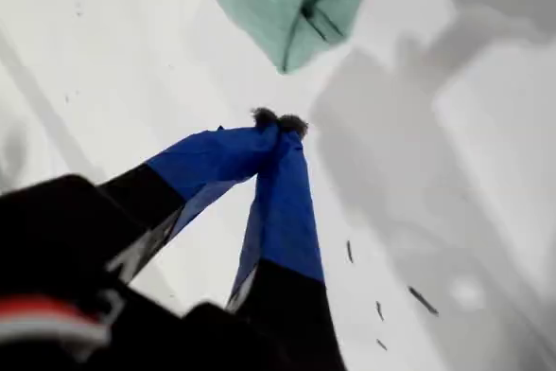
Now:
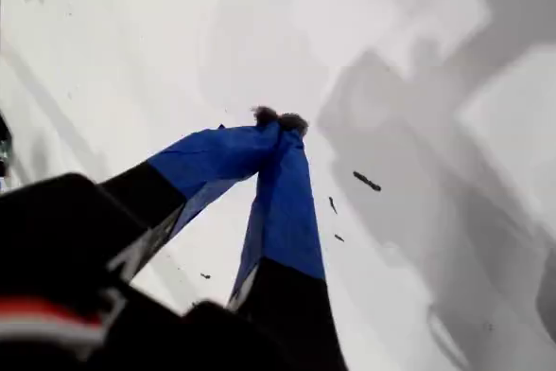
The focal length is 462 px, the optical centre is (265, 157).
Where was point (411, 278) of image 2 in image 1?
out of view
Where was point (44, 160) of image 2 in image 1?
[22, 151]
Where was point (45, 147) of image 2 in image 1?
[26, 139]
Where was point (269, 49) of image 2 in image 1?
[342, 154]
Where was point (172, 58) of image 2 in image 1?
[219, 116]
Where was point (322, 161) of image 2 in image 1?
[383, 276]
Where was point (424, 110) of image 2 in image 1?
[506, 272]
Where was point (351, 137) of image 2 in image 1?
[420, 267]
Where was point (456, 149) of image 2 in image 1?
[531, 316]
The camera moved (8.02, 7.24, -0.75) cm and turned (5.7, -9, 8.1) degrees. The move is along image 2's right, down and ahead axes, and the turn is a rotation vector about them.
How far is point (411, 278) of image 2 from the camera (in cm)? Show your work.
Same point in image 1: out of view, so can't triangulate
Estimated depth ≈ 20.4 cm
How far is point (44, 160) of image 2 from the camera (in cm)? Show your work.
Same point in image 1: (22, 151)
Lens distortion: small
Corrected for the turn = (22, 151) rotated by (-5.7, 9, -8.1) degrees = (111, 223)
Disparity in x = 111 − 44 = 67 px
Pixels from centre = 111 − 265 = -154 px
Depth = (focal length × move right − pixels from centre × move ahead) ÷ disparity = (462 × 8.02 − (-154) × (-0.75)) ÷ 67 = (3705.24 − 115.5) ÷ 67 = 3589.74 ÷ 67 = 53.6 cm
